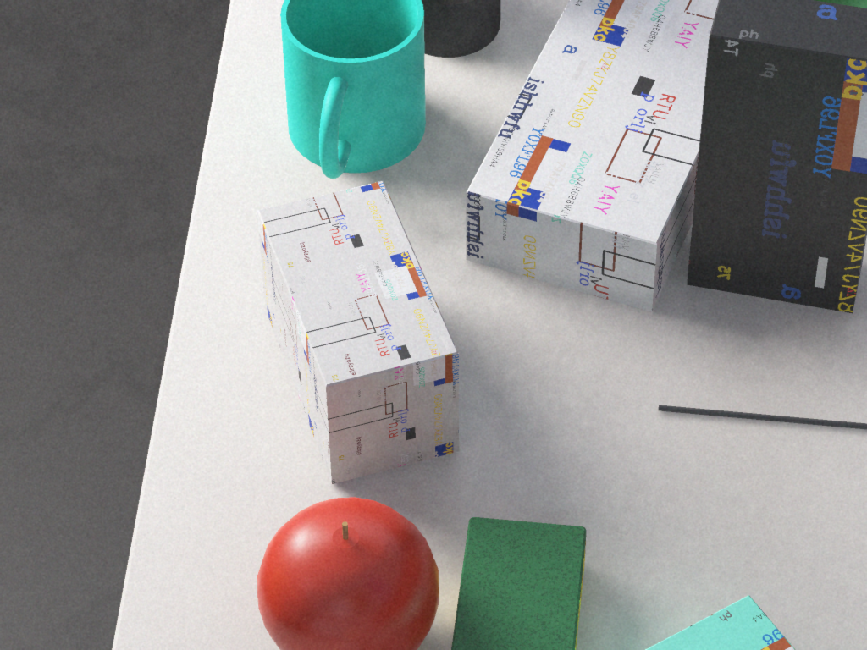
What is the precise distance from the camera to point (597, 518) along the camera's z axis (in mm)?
1319

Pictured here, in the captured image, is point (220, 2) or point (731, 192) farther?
point (220, 2)

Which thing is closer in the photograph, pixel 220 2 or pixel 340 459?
pixel 340 459

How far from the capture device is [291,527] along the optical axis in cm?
123.0

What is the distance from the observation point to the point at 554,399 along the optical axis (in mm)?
1369

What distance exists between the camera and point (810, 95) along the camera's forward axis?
1.300 metres

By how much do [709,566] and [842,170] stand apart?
0.206 metres

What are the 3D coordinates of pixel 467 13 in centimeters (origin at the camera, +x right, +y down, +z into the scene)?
(1.9, -17.4, 151.5)

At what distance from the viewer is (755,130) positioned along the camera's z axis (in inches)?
52.19

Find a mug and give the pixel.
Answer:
[354, 93]

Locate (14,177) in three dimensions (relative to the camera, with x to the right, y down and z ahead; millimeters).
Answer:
(-372, -131, 2409)

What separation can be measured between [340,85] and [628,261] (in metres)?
0.178

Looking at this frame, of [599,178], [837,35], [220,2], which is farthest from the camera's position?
[220,2]

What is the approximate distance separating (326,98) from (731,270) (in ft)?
0.752

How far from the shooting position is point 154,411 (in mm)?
2228

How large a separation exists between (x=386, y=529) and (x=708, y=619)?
0.152 metres

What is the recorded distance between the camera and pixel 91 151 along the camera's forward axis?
243.0 centimetres

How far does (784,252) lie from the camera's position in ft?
4.540
